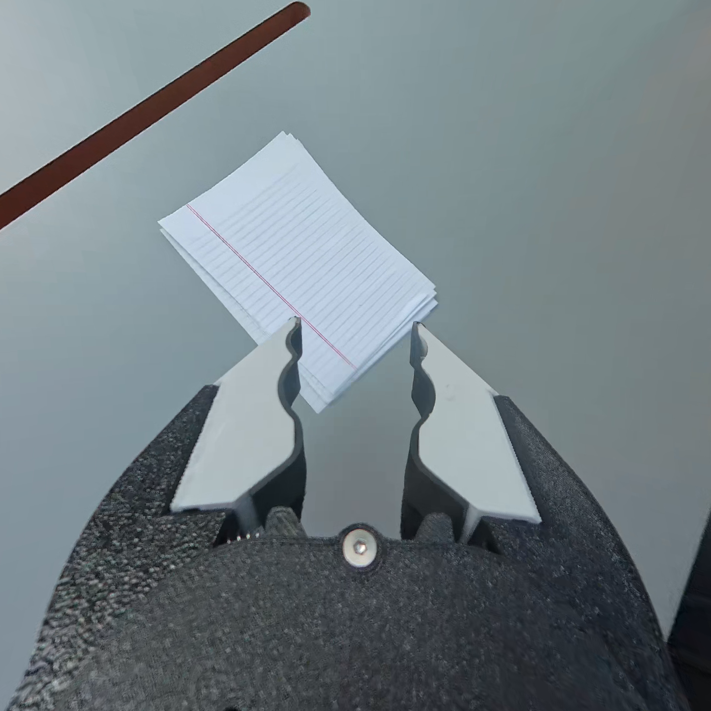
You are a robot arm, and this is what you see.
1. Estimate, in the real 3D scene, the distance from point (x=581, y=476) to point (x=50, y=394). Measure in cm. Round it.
40 cm
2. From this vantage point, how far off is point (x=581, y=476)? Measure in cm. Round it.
25 cm
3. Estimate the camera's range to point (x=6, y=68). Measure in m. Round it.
0.23 m
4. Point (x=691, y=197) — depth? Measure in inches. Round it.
14 in
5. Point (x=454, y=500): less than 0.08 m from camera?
yes
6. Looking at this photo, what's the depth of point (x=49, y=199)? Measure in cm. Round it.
22 cm
